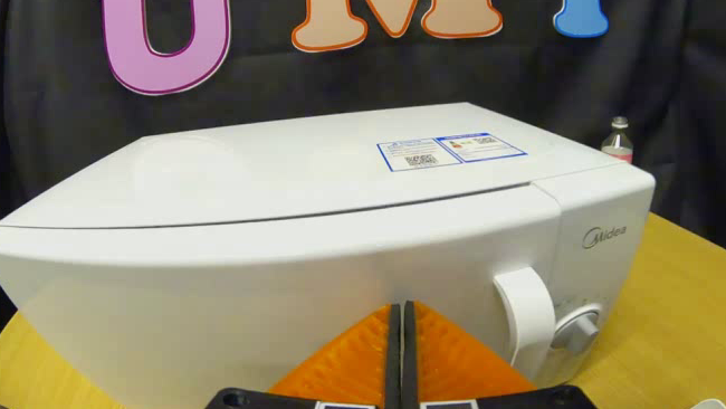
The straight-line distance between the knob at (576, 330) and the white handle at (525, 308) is 7.0 cm.
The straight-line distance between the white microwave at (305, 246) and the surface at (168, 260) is 5.5 cm.
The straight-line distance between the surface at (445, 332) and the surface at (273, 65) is 47.9 cm.
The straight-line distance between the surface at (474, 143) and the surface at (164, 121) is 49.0 cm.
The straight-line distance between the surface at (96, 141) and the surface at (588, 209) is 68.7 cm.
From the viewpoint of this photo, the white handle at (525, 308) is 13.4 cm away.
